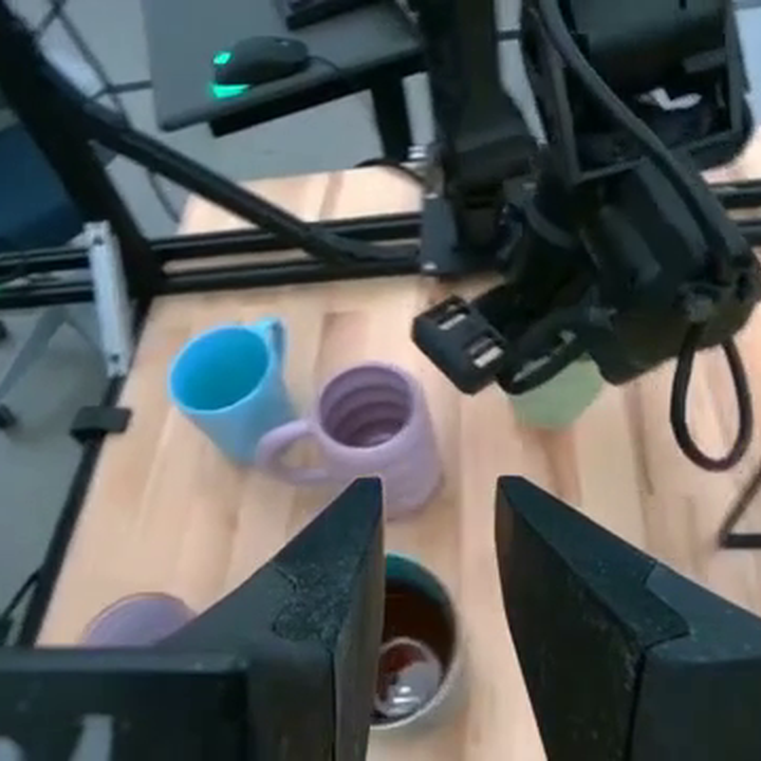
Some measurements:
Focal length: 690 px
1. If a wiper moved leftward across the whole photo, which would it pass later, the lilac mug seen at (394, 457) or the teal mug seen at (548, 409)?
[A] the lilac mug [B] the teal mug
A
2. Which would be the incorrect pick if the instruction was 'take the one on the left in this view', the teal mug seen at (548, 409) or the lilac mug seen at (394, 457)?
[A] the lilac mug [B] the teal mug
B
